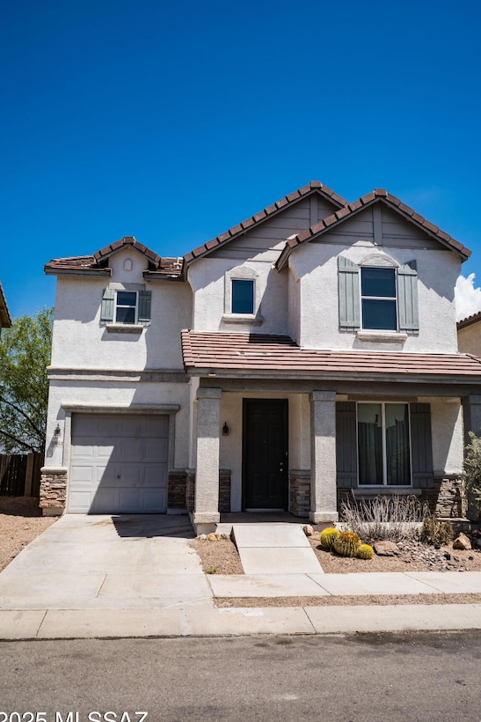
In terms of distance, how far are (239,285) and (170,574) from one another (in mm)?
8079

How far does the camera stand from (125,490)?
16874 millimetres

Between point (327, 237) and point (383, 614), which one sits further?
point (327, 237)

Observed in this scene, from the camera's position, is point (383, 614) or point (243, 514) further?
point (243, 514)

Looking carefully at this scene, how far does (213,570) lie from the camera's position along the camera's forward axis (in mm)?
10340

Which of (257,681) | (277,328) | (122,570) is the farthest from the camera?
(277,328)

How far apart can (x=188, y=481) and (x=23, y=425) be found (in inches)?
584

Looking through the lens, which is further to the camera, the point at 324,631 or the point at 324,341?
the point at 324,341

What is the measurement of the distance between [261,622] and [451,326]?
9.76 meters

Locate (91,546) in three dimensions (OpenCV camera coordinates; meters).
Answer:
(-2.81, 3.50, 12.38)

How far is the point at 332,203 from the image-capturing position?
657 inches

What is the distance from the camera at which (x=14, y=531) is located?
1424cm

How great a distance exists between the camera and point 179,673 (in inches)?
236

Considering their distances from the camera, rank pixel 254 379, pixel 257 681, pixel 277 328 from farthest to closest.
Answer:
pixel 277 328 → pixel 254 379 → pixel 257 681

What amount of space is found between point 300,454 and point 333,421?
4.11 ft

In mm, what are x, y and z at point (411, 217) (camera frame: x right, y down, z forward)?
(4115, -3450, 15196)

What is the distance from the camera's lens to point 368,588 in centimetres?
941

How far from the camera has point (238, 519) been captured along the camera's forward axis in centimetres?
1398

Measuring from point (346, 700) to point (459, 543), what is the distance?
7379 mm

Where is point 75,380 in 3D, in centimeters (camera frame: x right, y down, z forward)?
(-432, 51, 1696)

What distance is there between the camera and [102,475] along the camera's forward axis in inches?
663

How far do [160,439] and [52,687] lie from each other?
11567mm

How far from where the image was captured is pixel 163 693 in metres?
5.47
